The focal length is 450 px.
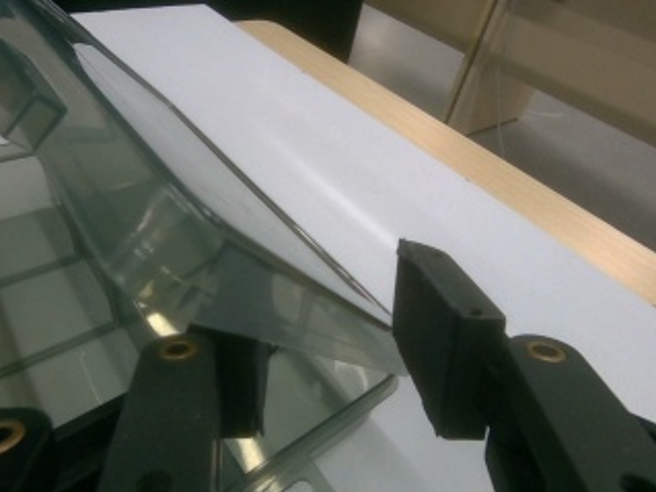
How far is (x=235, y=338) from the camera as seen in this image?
7.3cm

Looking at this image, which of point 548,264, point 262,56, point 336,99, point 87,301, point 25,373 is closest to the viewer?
point 25,373

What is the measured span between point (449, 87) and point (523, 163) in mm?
634

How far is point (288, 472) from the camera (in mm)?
126

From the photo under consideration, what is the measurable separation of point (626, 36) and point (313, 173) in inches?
53.52

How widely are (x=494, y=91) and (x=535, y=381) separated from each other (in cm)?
187.9

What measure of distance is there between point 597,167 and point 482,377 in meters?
2.084

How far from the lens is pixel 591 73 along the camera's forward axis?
135.8 centimetres

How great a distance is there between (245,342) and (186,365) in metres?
0.012

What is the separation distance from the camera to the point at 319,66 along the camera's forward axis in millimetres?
502

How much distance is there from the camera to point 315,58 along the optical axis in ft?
1.696

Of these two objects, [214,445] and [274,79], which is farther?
[274,79]

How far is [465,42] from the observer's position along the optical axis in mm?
1583

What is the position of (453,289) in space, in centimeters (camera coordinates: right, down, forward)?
(2.2, 0.8, 8.0)

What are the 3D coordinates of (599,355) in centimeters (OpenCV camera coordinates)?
(13.7, 5.5, 23.6)

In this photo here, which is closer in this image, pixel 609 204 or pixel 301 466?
pixel 301 466

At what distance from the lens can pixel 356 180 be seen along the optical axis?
0.311m

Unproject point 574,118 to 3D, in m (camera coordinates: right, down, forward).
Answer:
(1.138, -0.591, 2.156)

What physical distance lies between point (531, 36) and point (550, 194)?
1294 mm

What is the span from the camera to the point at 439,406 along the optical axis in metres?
0.077

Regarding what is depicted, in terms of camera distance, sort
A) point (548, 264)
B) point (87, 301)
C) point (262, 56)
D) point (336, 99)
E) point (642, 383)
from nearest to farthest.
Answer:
point (87, 301), point (642, 383), point (548, 264), point (336, 99), point (262, 56)

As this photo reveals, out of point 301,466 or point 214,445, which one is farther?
point 301,466

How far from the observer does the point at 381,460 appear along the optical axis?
0.175 meters
